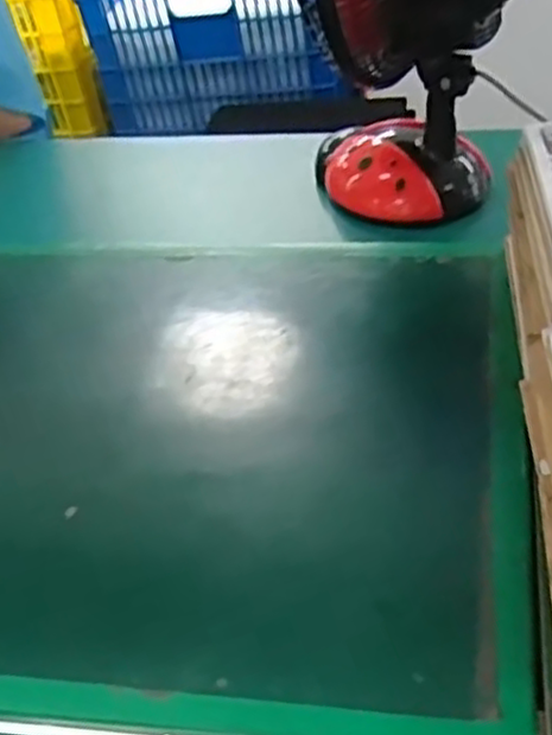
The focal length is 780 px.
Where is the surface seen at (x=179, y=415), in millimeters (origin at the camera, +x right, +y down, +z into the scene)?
(-75, 40, 618)

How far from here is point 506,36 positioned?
1.427 m

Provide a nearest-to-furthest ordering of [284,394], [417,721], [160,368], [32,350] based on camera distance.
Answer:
[417,721] → [284,394] → [160,368] → [32,350]

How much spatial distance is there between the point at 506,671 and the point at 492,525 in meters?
0.098

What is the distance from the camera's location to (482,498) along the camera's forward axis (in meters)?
0.487

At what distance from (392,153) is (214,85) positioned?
2.468 feet

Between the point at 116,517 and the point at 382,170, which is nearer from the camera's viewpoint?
the point at 116,517

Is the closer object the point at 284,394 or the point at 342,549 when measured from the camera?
the point at 342,549

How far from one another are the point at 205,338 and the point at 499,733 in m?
0.409

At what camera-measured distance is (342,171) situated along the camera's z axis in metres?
0.850

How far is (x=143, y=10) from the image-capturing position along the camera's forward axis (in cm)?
139.1

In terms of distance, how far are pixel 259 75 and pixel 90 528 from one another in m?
1.092

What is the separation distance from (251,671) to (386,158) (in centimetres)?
54.0

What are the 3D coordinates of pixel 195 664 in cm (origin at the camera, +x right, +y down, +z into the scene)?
(-4.6, 16.9, 42.8)

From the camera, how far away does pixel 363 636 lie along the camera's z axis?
0.424m

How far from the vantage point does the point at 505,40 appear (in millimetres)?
1426

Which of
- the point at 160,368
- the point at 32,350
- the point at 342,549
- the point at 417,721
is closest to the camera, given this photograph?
the point at 417,721

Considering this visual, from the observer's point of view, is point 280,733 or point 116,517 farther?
point 116,517

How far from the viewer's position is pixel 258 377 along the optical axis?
63.0 cm

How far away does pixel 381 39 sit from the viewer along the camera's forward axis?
707mm

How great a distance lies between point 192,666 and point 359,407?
0.243 metres

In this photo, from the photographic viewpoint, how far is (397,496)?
50.6 centimetres

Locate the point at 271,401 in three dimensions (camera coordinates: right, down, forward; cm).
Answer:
(-0.3, 2.8, 60.4)
